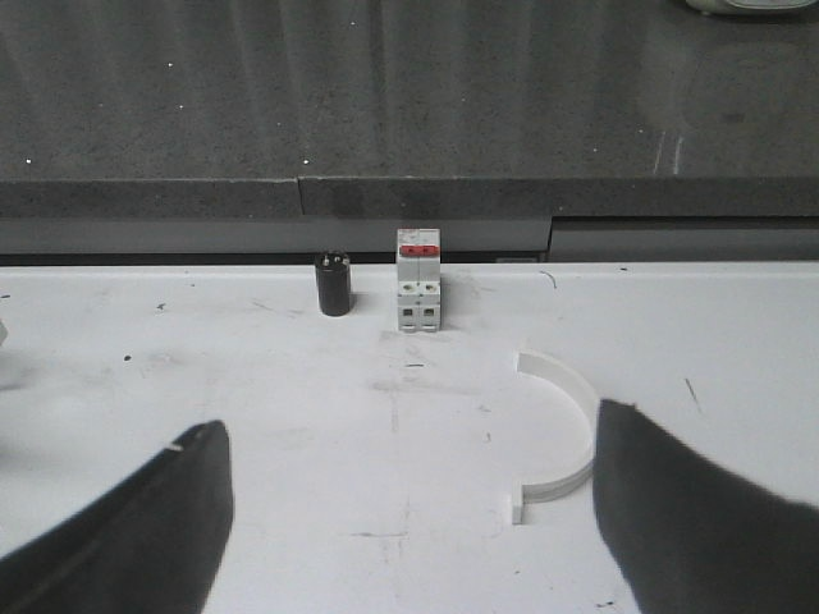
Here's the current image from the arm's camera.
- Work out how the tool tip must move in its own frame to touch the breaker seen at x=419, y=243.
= Right by 0.5 centimetres, down by 7.1 centimetres, forward by 39.3 centimetres.
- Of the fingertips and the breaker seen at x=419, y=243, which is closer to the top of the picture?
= The breaker seen at x=419, y=243.
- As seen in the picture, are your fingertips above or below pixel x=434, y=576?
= Above.
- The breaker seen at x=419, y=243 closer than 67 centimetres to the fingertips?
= Yes.
